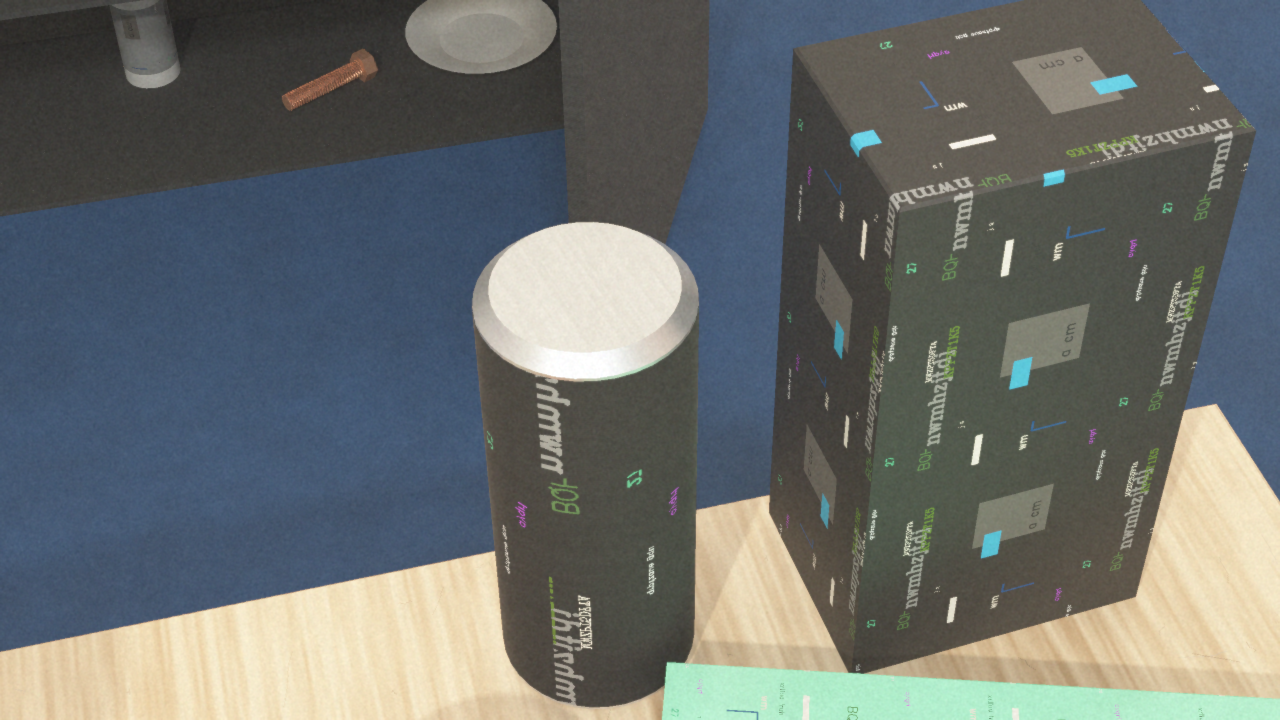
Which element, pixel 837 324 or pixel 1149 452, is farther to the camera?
pixel 1149 452

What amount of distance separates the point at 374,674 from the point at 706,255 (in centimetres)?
116.7

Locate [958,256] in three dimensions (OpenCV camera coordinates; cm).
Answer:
(7.1, -2.3, 45.0)

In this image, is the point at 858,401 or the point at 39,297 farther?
the point at 39,297

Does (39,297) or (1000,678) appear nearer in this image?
(1000,678)

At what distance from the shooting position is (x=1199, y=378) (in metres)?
1.592

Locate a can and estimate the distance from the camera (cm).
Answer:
(591, 457), 47.1 cm

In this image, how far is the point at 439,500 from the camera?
4.952ft

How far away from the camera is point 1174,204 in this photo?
46.2cm

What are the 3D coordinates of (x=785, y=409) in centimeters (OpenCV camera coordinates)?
(4.0, 1.4, 55.3)

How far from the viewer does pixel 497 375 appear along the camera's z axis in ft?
1.527

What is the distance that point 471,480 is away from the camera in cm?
152.3

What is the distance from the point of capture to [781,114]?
1.838 m

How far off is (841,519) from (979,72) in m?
0.126

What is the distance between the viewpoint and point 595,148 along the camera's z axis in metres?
1.352

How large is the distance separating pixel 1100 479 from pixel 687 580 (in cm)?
11.1

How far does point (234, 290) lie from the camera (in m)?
1.677

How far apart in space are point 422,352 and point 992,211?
3.955 ft
